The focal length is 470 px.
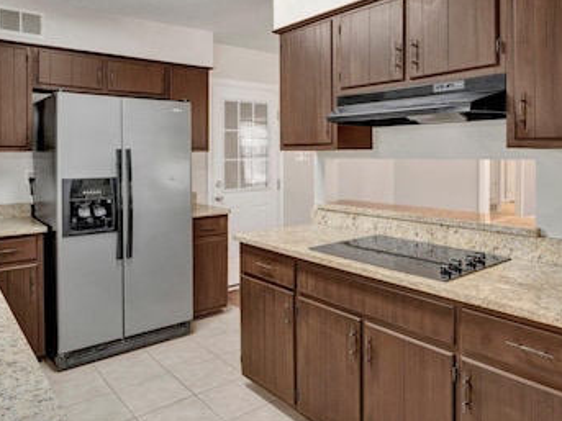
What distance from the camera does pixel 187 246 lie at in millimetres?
3828

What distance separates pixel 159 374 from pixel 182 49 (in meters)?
2.72

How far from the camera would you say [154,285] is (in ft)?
12.1

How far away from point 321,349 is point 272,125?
128 inches

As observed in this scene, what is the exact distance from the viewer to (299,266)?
252 centimetres

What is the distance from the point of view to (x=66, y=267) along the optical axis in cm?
334

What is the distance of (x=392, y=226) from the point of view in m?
2.76

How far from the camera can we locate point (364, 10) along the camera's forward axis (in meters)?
2.54

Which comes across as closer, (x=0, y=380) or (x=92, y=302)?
(x=0, y=380)

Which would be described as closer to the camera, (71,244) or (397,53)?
(397,53)

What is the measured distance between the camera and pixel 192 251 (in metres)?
3.96

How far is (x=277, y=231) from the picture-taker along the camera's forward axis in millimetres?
2985

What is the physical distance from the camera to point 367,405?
2.22 m

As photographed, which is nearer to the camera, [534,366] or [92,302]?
[534,366]

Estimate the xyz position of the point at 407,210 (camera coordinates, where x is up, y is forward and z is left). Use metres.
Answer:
(0.01, 2.82, -0.76)

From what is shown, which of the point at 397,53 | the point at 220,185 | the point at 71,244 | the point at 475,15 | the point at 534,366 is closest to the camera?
the point at 534,366

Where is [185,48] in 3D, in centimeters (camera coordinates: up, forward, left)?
(150, 429, 87)

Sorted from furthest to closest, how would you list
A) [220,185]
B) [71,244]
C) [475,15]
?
1. [220,185]
2. [71,244]
3. [475,15]

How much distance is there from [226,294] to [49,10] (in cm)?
274

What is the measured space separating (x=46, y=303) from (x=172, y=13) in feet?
7.92

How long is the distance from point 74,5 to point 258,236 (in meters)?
2.46

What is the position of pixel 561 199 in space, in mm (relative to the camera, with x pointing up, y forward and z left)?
(55, 2088, -1269)

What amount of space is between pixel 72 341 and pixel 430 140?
8.82 ft
